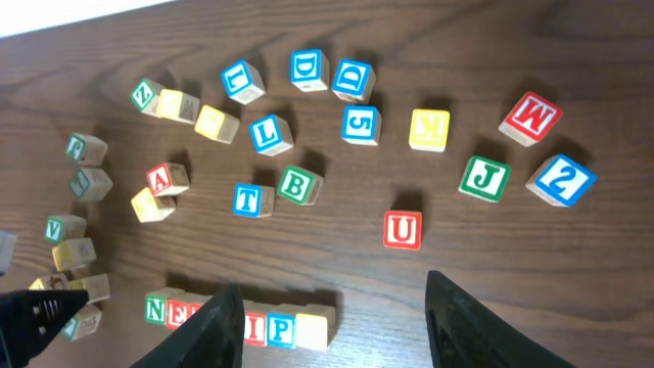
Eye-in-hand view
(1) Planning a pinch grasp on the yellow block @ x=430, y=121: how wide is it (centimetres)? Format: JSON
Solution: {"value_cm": 2.9}
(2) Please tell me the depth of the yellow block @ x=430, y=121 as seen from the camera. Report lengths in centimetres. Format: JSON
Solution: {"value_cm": 27.8}
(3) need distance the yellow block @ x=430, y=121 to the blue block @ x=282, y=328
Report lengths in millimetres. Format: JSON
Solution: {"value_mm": 231}
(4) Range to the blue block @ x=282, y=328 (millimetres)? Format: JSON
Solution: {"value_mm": 312}
